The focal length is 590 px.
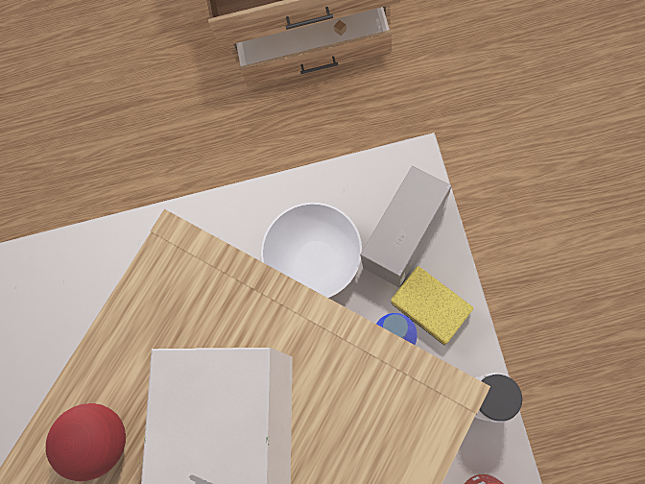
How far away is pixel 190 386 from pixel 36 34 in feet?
7.604

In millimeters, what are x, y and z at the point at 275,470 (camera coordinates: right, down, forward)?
(-24, 117, 302)

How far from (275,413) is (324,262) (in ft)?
2.210

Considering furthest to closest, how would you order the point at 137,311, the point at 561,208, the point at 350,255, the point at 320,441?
the point at 561,208 → the point at 350,255 → the point at 137,311 → the point at 320,441

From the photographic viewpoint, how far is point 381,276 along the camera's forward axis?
3.102ft

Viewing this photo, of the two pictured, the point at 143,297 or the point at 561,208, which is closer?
the point at 143,297

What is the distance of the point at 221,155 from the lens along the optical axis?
78.33 inches

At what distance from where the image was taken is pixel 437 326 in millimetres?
894

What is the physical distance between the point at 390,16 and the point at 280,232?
1.322 m

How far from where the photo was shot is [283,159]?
195.8cm

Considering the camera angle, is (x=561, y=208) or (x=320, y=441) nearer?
(x=320, y=441)

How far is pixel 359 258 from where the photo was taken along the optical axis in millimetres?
911

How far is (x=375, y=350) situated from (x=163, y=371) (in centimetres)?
12.7

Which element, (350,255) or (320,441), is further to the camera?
(350,255)

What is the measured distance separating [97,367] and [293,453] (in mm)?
137

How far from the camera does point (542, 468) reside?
5.327 ft

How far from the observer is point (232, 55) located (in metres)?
2.086

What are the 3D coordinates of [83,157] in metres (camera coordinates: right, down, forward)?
(-0.827, -0.295, 2.048)

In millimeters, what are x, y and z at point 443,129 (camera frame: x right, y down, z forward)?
(400, -371, 1921)

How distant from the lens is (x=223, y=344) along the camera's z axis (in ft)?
1.212

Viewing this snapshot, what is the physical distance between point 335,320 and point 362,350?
0.081ft

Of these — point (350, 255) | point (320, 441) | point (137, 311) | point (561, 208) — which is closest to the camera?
point (320, 441)

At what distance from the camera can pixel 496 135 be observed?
1.894 m
